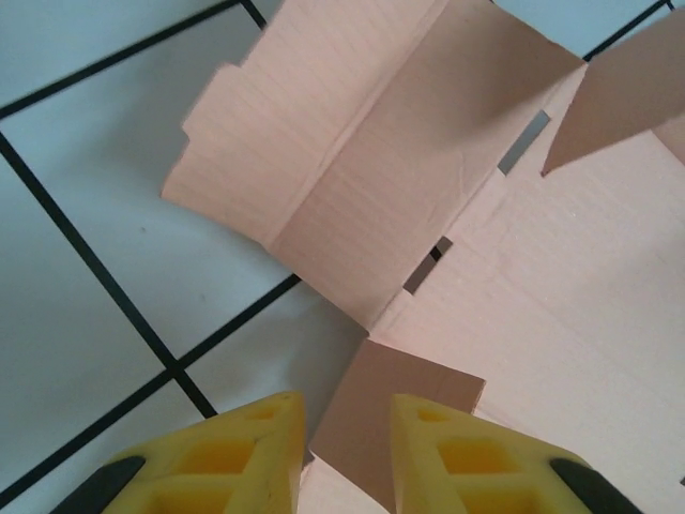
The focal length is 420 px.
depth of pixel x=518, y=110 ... 12 cm
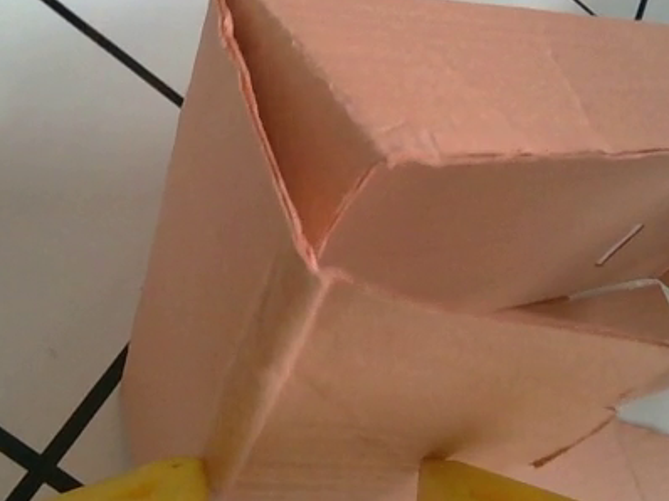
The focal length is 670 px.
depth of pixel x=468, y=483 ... 8 cm
